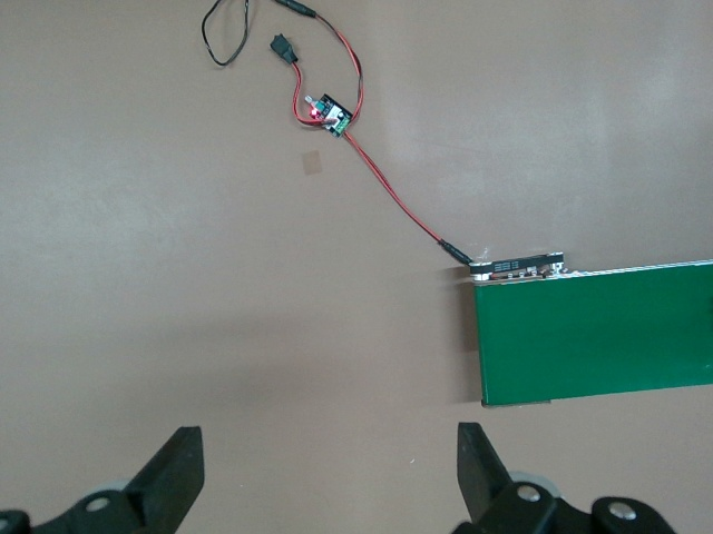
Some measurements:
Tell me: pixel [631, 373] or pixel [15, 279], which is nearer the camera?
Pixel [631, 373].

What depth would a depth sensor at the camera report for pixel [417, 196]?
574mm.

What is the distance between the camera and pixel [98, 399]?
617mm.

